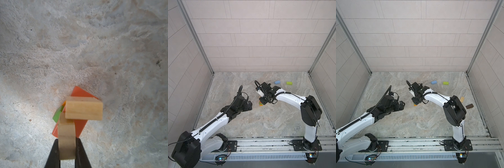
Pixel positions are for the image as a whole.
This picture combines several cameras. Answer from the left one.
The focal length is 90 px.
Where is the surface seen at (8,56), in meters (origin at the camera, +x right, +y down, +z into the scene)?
(-0.131, -0.046, 0.145)

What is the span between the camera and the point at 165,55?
18.4 centimetres

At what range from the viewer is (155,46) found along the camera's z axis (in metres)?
0.182

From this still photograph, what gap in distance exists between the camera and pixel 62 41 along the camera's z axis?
159 mm

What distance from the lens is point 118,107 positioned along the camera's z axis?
0.574 ft

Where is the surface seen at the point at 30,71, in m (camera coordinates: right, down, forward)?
(-0.093, -0.021, 0.151)

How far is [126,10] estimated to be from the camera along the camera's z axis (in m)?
0.173

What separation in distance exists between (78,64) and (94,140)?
13.0 centimetres

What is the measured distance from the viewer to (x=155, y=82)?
0.183 meters

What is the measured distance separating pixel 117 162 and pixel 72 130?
0.526 feet

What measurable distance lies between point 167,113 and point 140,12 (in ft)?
0.537

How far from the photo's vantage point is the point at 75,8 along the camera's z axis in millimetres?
161

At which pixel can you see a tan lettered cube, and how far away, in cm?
[67, 136], 7.2 cm

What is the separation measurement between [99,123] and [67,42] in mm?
143

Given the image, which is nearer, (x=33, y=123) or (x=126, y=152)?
(x=33, y=123)

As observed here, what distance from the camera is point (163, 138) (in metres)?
0.188
